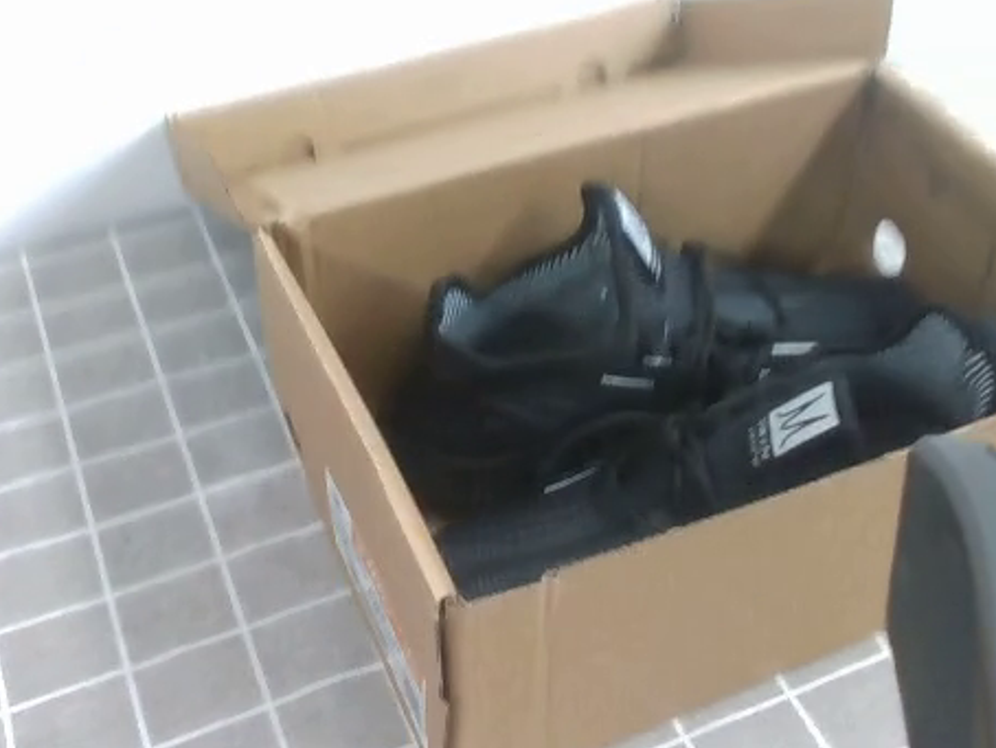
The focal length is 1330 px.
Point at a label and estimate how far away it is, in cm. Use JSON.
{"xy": [801, 417], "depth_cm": 51.8}
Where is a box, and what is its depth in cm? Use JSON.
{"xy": [749, 115], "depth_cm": 63.6}
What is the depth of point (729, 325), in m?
0.599
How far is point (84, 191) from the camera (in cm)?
74.7
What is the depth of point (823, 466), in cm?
50.8
